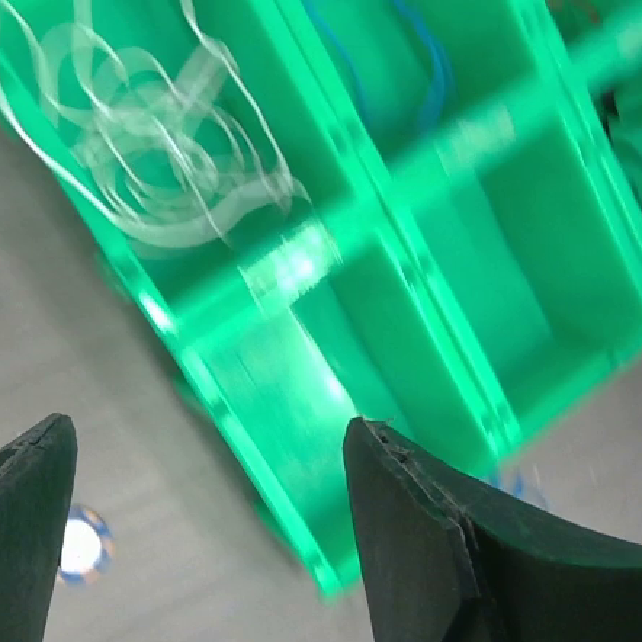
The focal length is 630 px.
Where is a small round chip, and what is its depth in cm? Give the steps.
Pixel: (87, 551)
Endpoints: (81, 584), (93, 512)
Size in pixels = sqrt((93 - 81)**2 + (584 - 512)**2) = 73 px
Actual size ~ 4.0 cm
Distance = focal length * actual size / size in pixels = 630 * 4.0 / 73 = 34.5 cm
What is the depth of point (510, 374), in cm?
41.1
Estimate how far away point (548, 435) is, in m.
0.43
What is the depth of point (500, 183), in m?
0.38
